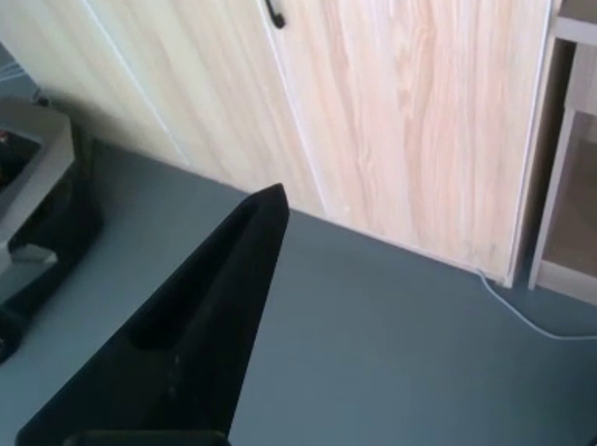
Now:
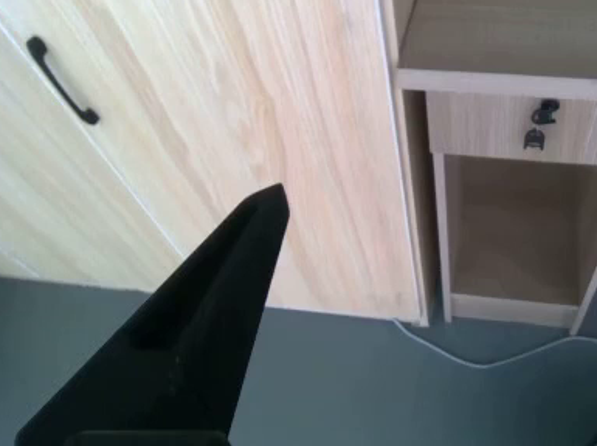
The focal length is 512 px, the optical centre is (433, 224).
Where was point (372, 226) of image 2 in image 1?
[489, 171]
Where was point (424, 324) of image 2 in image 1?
[507, 285]
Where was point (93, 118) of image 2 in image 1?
[281, 23]
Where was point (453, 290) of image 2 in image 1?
[544, 256]
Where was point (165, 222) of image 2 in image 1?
[308, 133]
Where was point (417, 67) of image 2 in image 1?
[576, 18]
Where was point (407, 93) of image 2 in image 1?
[558, 42]
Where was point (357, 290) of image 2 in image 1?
[456, 234]
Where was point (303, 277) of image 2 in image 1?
[410, 212]
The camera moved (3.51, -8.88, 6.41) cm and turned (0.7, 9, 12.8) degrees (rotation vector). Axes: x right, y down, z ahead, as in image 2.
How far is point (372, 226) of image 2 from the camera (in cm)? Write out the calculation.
Match in image 1: (489, 171)
Lens distortion: small
With the camera's turn undone = (489, 171) rotated by (-0.7, -9, -12.8) degrees = (397, 175)
Parallax in y = 175 - 226 = -51 px
Pixels from centre = 175 - 224 = -49 px
Depth = (focal length * move down - pixels from centre * move ahead) / parallax = (512 * (-8.88) - (-49) * 6.41) / (-51) = (-4546.56 - (-314.09)) / (-51) = -4232.47 / (-51) = 83.0 cm
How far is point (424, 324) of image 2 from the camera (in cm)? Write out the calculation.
Match in image 1: (507, 285)
Lens distortion: small
With the camera's turn undone = (507, 285) rotated by (-0.7, -9, -12.8) degrees = (439, 282)
Parallax in y = 282 - 324 = -42 px
Pixels from centre = 282 - 224 = 58 px
Depth = (focal length * move down - pixels from centre * move ahead) / parallax = (512 * (-8.88) - 58 * 6.41) / (-42) = (-4546.56 - 371.78) / (-42) = -4918.34 / (-42) = 117.1 cm
